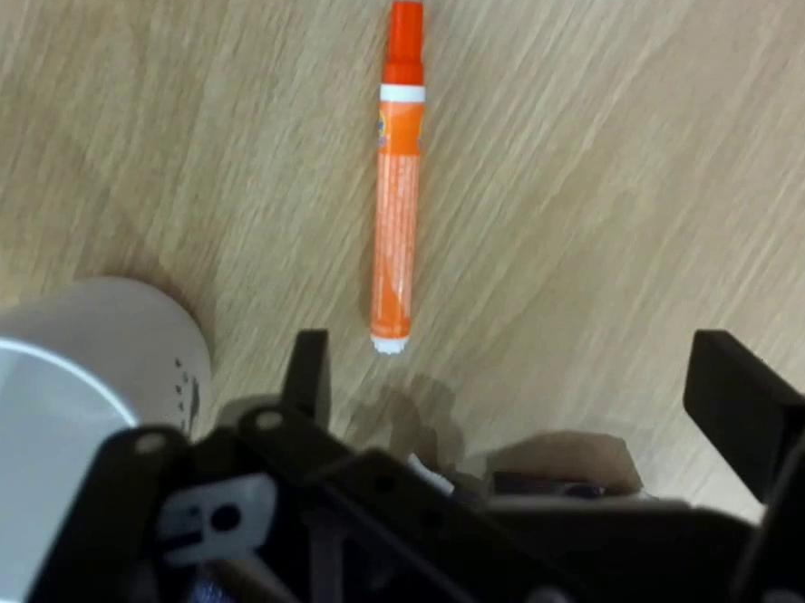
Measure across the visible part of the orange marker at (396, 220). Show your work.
Real span ≈ 13.3 cm
Edge pixels: (391, 353), (406, 1)
Span in pixels = √((406 − 391)² + (353 − 1)²) = 352 px
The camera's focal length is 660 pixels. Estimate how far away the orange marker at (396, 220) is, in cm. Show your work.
Distance = focal length × real span ÷ span in pixels = 660 × 13.3 ÷ 352 = 24.9 cm
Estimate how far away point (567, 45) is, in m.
0.241
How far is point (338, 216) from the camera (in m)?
0.263
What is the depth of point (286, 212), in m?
0.263
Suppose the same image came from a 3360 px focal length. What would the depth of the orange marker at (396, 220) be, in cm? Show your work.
Distance = focal length × real span ÷ span in pixels = 3360 × 13.3 ÷ 352 = 127.0 cm
